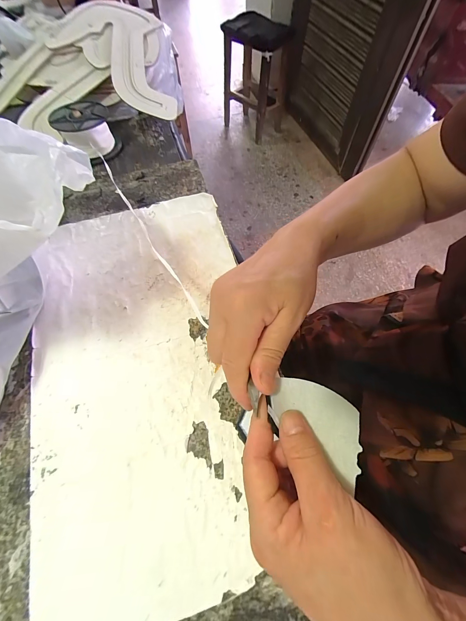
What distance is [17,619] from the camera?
0.197 meters

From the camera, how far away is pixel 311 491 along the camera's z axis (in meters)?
0.149

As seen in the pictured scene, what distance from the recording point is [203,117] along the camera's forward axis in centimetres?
211.7

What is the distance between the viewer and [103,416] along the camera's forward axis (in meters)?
0.261

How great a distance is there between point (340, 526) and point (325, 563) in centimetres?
1.7

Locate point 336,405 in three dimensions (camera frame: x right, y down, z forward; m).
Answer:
(0.077, 0.071, 0.196)

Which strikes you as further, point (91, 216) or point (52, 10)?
point (52, 10)

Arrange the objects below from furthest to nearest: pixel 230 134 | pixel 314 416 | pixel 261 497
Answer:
pixel 230 134 > pixel 314 416 > pixel 261 497

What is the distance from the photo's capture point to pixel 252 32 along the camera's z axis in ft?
4.477

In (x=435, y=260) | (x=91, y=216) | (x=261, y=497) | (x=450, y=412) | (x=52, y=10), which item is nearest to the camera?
(x=261, y=497)

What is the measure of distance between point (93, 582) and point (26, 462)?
0.116 meters

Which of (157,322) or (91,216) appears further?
(91,216)

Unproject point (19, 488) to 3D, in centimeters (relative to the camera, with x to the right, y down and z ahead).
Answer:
(-19.1, 16.0, 23.5)

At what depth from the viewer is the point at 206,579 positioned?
20.5 centimetres

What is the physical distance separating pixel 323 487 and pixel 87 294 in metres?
0.318

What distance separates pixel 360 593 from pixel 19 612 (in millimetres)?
254

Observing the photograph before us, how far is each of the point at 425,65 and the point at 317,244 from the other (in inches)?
73.72

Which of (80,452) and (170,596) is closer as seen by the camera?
(170,596)

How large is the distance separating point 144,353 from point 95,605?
0.199m

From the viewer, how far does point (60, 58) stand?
54.0 cm

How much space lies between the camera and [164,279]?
337 mm

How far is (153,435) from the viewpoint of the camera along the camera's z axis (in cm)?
25.3

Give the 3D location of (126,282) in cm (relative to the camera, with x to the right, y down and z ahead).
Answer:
(-13.5, -3.5, 33.4)
